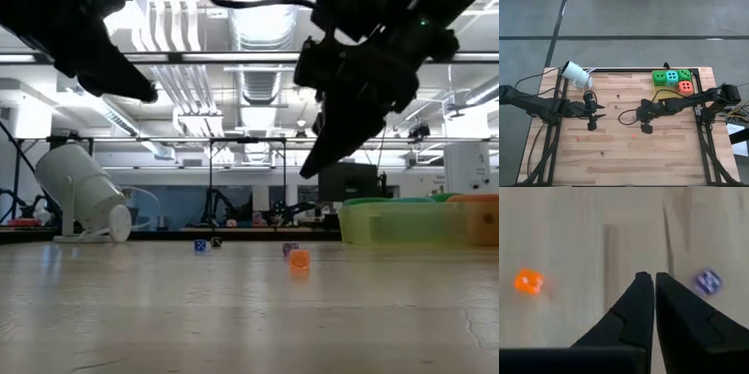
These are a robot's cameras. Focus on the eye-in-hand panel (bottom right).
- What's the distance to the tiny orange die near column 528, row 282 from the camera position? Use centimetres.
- Around 18.4 centimetres.
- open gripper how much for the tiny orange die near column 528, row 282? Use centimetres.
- About 1.8 centimetres.
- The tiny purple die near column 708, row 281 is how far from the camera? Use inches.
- The depth is 7.5 inches.
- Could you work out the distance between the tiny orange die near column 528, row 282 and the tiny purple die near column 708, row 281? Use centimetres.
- Around 11.5 centimetres.
